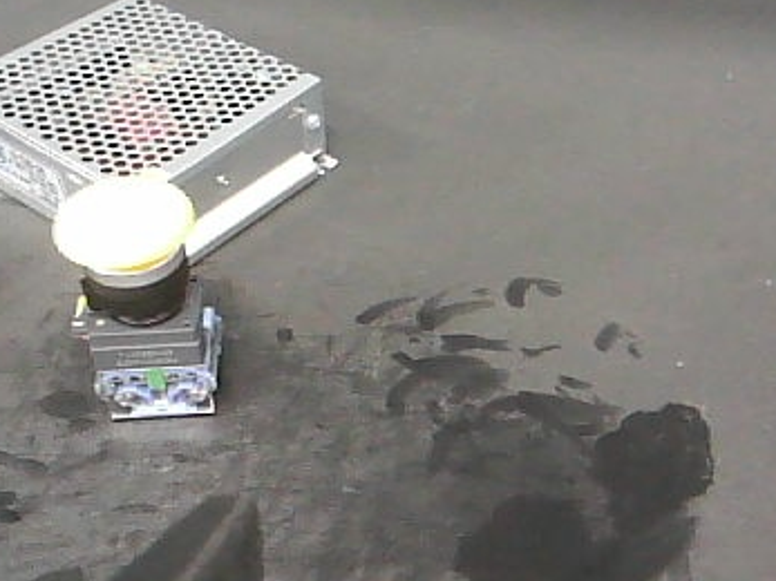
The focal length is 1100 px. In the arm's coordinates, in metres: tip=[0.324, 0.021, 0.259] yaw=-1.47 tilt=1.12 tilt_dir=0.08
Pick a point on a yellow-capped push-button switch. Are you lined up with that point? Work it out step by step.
Yellow-capped push-button switch: pixel (135, 275)
Going straight down, the gripper lands: below the picture
Offset right in the picture: about -0.104 m
Offset up in the picture: about 0.163 m
Picture right, in the arm's axes = (cos(yaw), sin(yaw)) = (cos(-1.47), sin(-1.47)) = (0.101, -0.995)
Picture up, in the arm's axes = (-sin(yaw), cos(yaw)) = (0.995, 0.101)
Move = offset right * picture right + offset up * picture up = -0.104 * (0.101, -0.995) + 0.163 * (0.995, 0.101) = (0.152, 0.120) m
New position = tip + move = (0.324, 0.021) + (0.152, 0.120) = (0.476, 0.141) m
Distance to move = sqrt(0.152^2 + 0.120^2) = 0.194 m
Lined up (within 0.02 m)? 0.194 >= 0.02, so no
